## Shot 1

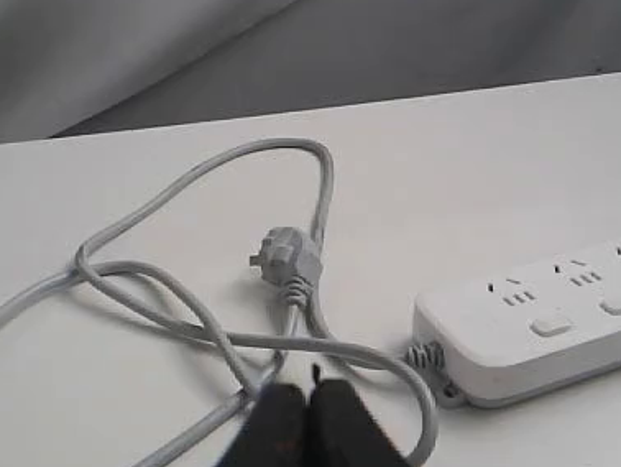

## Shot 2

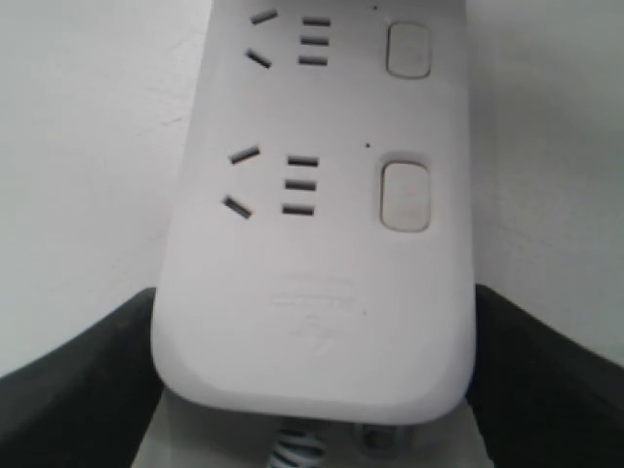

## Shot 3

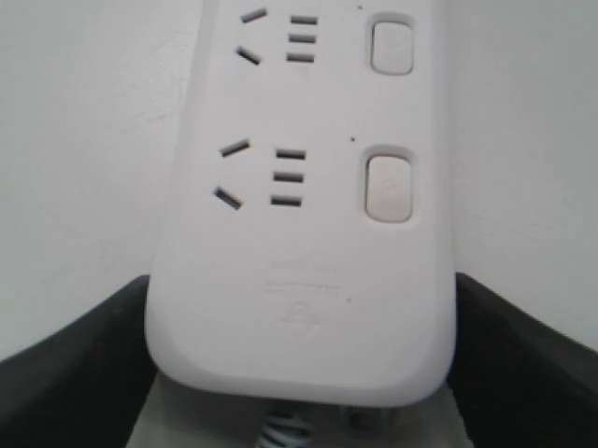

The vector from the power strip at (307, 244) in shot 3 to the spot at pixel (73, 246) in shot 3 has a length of 3.1 inches.
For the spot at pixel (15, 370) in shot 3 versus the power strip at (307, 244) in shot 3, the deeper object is the power strip at (307, 244) in shot 3.
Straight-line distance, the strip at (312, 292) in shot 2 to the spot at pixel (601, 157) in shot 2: 4.4 inches.
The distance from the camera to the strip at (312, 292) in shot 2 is 3.9 inches.
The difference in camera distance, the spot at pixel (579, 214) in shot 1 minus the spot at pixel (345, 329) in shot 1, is 3.9 inches.
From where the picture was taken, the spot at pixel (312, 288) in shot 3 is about 3.8 inches away.
